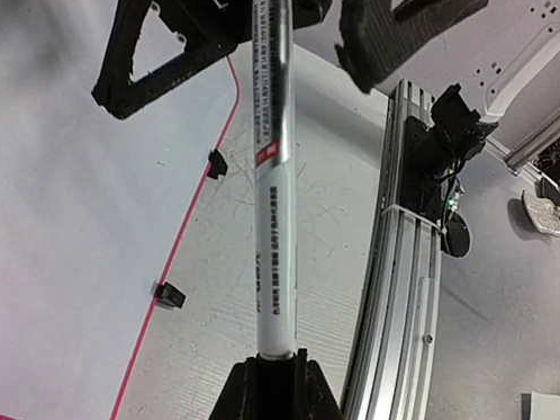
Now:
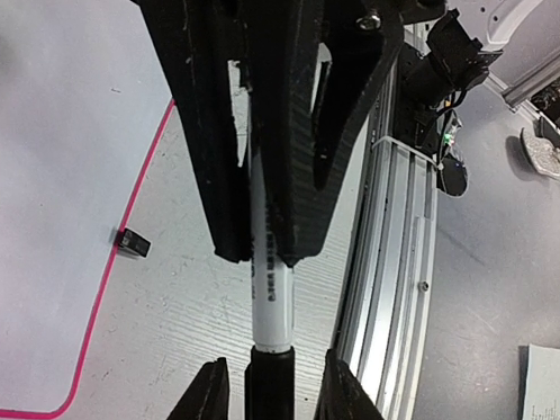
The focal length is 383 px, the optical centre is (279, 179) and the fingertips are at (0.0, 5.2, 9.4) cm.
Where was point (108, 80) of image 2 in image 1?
[155, 154]
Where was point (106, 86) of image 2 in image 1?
[152, 159]
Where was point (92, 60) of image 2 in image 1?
[142, 136]
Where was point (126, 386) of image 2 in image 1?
out of view
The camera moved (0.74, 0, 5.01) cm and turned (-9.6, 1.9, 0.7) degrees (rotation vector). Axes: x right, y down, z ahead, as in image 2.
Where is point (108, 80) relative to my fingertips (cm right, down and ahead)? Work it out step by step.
In image 1: (155, 154)
Lens distortion: too large to triangulate
Estimated depth ≈ 25.2 cm
Right of the camera ≈ -12.4 cm
Down from the camera ≈ -7.2 cm
From the fingertips = (right, down, depth) − fingertips = (-12.4, -7.2, 25.2) − (0.0, 5.2, 9.4) = (-12.4, -12.4, 15.8) cm
If I closed now, would that point be between the fingertips? no
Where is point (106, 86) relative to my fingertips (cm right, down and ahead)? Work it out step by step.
In image 1: (152, 159)
Lens distortion: too large to triangulate
Estimated depth ≈ 25.1 cm
Right of the camera ≈ -12.5 cm
Down from the camera ≈ -6.7 cm
From the fingertips = (right, down, depth) − fingertips = (-12.5, -6.7, 25.1) − (0.0, 5.2, 9.4) = (-12.5, -11.9, 15.7) cm
If I closed now, would that point be between the fingertips? no
